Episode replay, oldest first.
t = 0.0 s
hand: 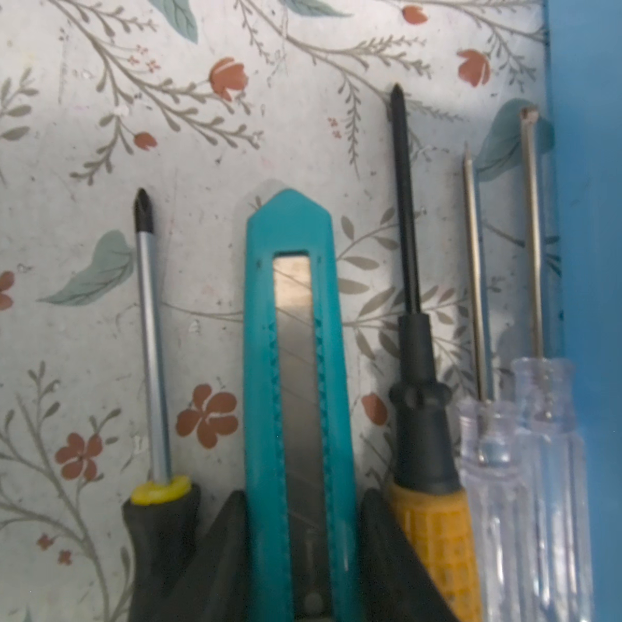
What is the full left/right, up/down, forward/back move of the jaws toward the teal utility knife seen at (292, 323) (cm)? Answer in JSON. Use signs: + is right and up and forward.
{"right_cm": -0.2, "up_cm": 4.3, "forward_cm": 2.1}

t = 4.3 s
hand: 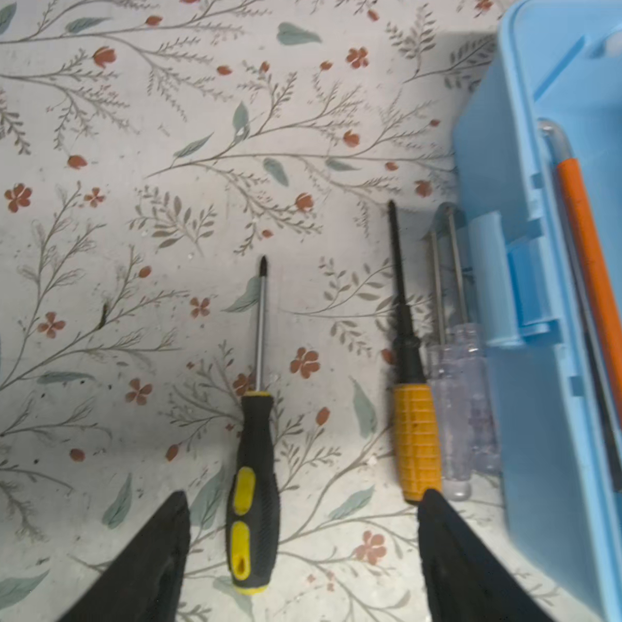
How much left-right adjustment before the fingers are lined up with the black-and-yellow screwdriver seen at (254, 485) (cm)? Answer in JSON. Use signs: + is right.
{"right_cm": -2.2}

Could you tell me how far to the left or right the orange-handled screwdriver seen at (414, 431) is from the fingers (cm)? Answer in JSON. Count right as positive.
{"right_cm": 5.8}

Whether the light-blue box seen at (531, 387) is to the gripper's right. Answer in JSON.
{"value": true}

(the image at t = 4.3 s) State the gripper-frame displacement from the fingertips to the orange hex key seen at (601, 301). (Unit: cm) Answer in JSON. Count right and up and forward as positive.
{"right_cm": 17.8, "up_cm": 0.1, "forward_cm": 12.2}

